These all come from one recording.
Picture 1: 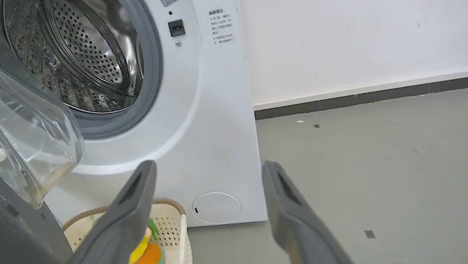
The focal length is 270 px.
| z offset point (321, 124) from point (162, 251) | 398 mm |
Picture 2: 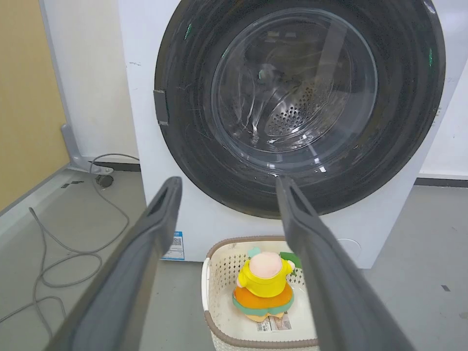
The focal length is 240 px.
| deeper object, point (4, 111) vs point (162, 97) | point (4, 111) |
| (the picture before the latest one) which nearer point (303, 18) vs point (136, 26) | point (136, 26) |
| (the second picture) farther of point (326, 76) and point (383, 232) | point (383, 232) |
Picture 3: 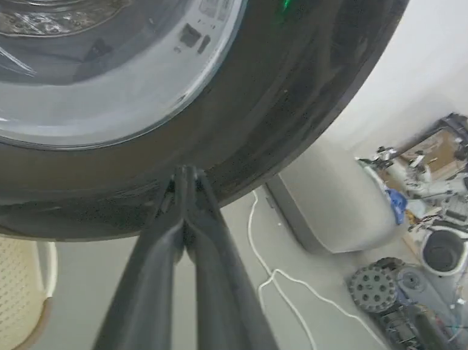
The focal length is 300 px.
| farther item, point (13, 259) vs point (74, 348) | point (74, 348) |
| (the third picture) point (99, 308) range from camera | 558 mm |
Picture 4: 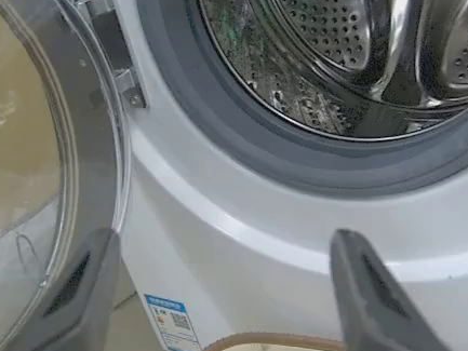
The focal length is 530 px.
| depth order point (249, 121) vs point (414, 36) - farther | point (414, 36) |
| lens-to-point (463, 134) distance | 394 mm |
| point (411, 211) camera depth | 447 mm |
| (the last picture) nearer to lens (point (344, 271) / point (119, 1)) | point (344, 271) |
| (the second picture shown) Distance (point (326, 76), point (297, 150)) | 163 mm |
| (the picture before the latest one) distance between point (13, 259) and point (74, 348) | 200 mm |
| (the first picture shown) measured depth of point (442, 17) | 882 mm |
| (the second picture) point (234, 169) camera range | 499 mm |
